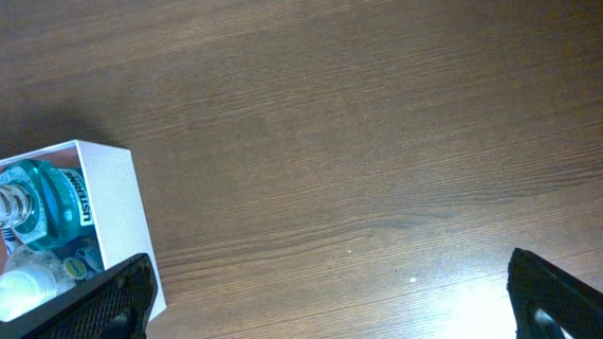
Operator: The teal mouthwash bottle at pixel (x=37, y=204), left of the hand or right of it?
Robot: Left.
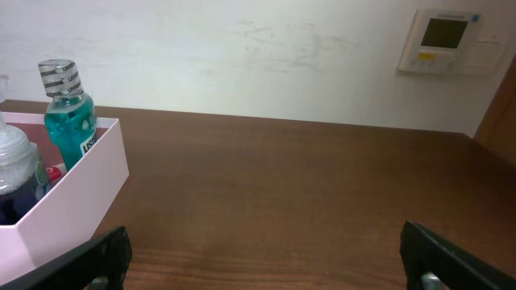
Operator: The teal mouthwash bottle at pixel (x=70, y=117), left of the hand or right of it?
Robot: Left.
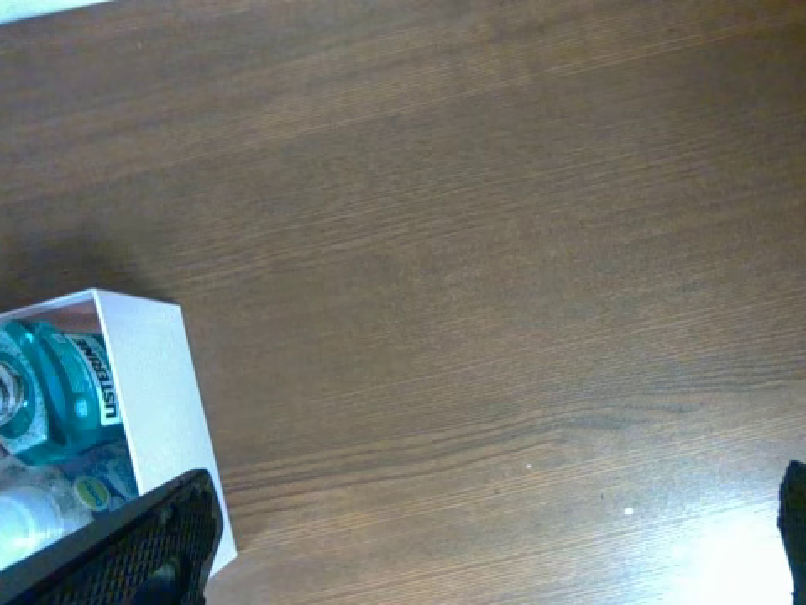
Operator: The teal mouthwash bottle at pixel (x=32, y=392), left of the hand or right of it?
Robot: Left.
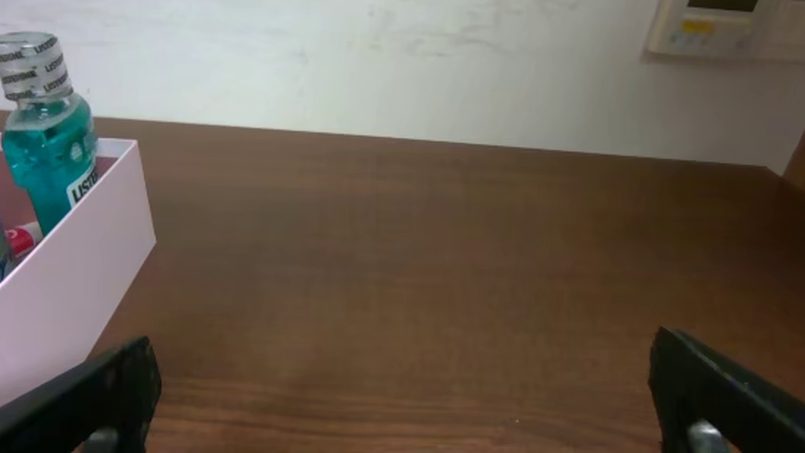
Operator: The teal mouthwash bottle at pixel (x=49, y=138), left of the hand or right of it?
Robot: Left.
